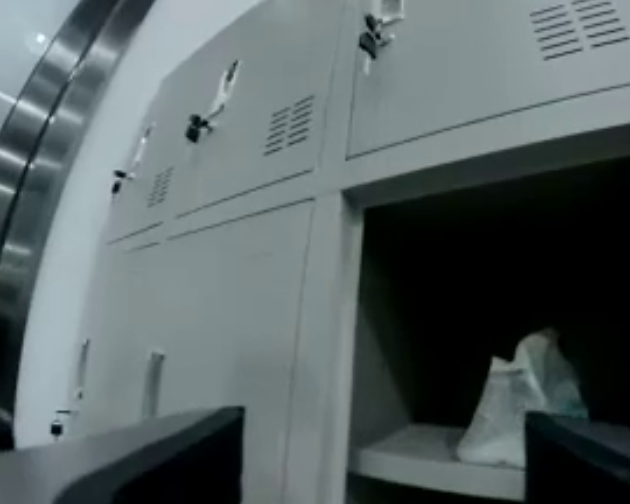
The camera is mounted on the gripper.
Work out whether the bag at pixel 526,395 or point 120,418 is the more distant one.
Point 120,418 lies farther out.
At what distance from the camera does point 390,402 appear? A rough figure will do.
0.34 meters, roughly.
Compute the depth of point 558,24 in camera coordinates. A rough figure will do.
Approximately 0.20 meters.
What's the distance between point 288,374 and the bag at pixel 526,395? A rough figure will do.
roughly 0.17 meters
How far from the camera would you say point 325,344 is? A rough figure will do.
Looks like 0.26 meters.
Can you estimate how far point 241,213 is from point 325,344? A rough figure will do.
Approximately 0.18 meters.
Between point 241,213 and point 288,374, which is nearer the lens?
I'd say point 288,374.
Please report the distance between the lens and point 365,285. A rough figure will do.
Somewhere near 0.33 meters.
